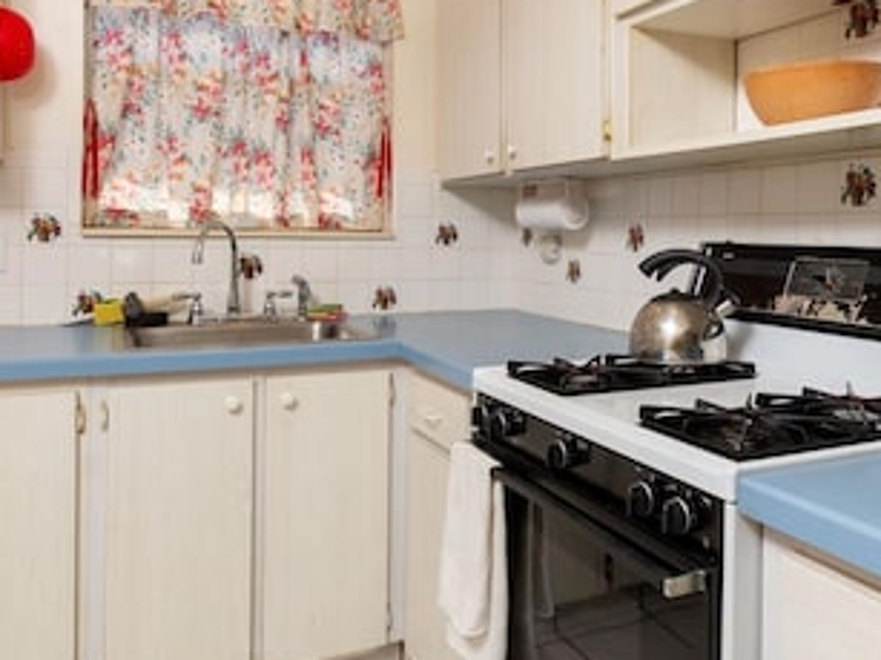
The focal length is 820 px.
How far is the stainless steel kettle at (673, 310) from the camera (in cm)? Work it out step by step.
Endpoints: (678, 247), (678, 363)
Actual size ~ 24.8 cm
Size in the image = 363 - 247 = 116 px
Distance = focal length * actual size / size in the image = 820 * 24.8 / 116 = 175.3 cm
